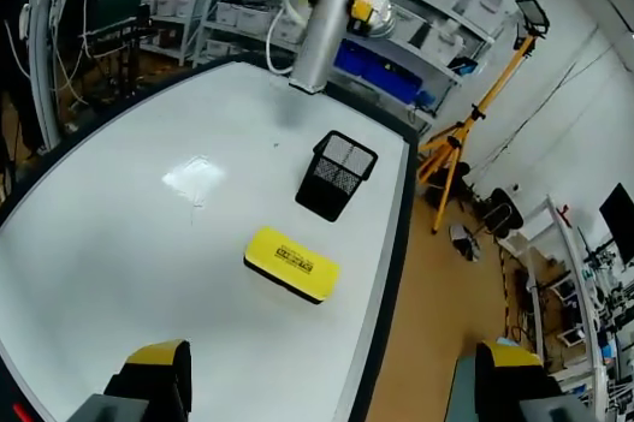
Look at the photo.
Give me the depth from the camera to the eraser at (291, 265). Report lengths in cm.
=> 28.5 centimetres
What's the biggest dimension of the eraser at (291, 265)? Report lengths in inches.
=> 4.3 inches
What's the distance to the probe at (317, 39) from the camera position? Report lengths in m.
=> 0.258 metres
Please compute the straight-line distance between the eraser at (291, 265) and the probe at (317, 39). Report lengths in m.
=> 0.293 metres
